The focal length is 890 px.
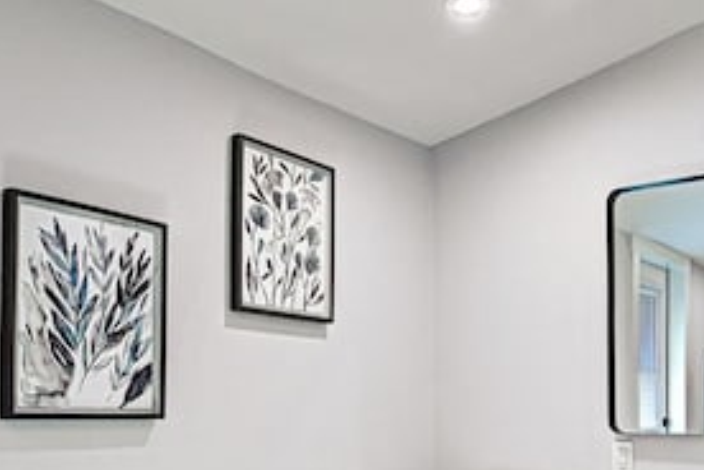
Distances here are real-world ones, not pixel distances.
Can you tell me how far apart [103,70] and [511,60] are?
1.17 meters

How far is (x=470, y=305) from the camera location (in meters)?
3.17

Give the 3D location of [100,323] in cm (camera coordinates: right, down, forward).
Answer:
(-58, 22, 223)

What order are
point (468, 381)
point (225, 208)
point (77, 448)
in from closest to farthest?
point (77, 448) → point (225, 208) → point (468, 381)

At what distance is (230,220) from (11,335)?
0.73 metres

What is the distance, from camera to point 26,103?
86.2 inches

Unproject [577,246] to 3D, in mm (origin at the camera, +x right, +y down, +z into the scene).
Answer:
(751, 35, 2891)

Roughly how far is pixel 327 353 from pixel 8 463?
3.47ft

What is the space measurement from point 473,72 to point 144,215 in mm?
1100

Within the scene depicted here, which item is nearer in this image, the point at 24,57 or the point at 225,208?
the point at 24,57

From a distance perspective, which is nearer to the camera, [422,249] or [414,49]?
[414,49]

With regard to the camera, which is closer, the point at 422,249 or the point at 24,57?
the point at 24,57

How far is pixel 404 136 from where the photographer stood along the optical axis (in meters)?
3.25

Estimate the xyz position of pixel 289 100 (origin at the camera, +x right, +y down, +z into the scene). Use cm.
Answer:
(-17, -40, 285)

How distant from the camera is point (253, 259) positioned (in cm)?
263

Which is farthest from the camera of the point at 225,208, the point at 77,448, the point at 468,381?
the point at 468,381

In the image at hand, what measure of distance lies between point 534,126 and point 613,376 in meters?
0.91

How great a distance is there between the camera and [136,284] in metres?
2.32

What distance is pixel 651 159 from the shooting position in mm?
2753

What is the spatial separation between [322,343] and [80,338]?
33.7 inches

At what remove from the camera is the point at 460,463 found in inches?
122

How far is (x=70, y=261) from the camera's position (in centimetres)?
218

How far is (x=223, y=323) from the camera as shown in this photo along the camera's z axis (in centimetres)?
255
